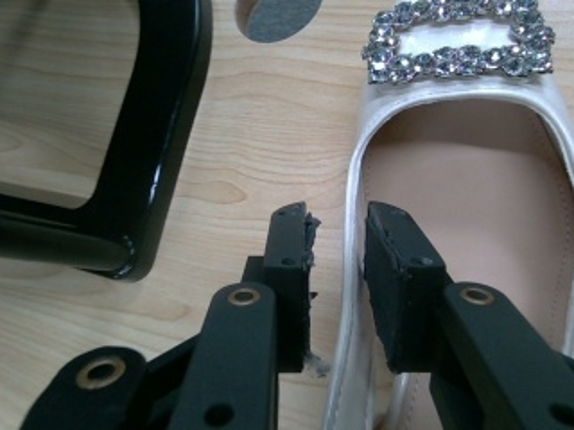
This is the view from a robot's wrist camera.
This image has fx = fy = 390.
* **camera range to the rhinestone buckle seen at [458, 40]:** 11.4 centimeters
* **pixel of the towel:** can't see any towel
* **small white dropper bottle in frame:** false
